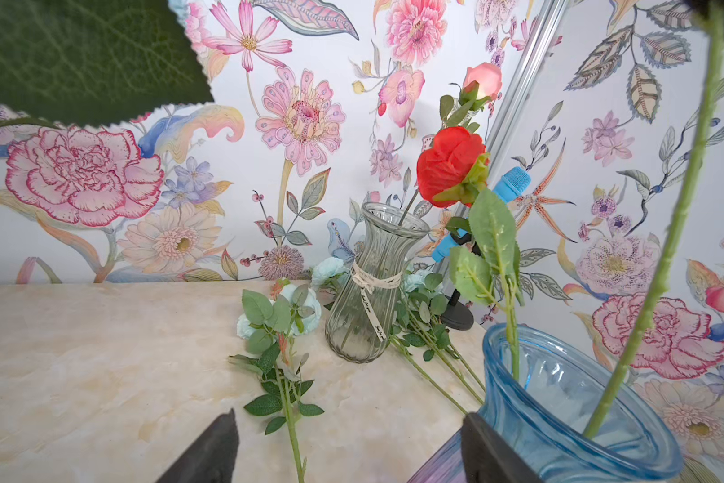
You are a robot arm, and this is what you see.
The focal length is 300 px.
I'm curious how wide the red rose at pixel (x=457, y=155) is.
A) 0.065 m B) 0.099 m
A)
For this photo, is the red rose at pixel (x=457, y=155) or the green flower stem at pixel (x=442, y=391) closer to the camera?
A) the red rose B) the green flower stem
A)
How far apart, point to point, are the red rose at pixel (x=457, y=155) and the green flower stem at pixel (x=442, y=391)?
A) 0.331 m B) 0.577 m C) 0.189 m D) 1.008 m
A)
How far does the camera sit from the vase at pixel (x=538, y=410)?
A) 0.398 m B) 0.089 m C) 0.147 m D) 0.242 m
C)
